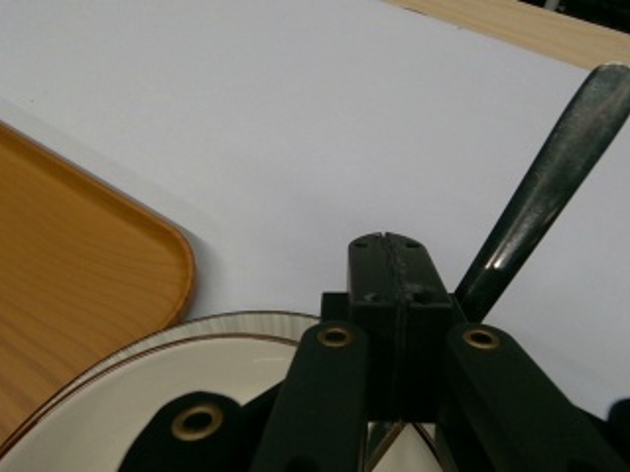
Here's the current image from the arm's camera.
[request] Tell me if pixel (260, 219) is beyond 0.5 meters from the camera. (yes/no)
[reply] No.
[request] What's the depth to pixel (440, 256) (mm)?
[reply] 205
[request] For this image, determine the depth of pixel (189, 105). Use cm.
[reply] 27.2
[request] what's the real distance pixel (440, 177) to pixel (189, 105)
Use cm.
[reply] 16.0
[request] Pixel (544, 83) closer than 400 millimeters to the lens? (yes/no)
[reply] Yes.
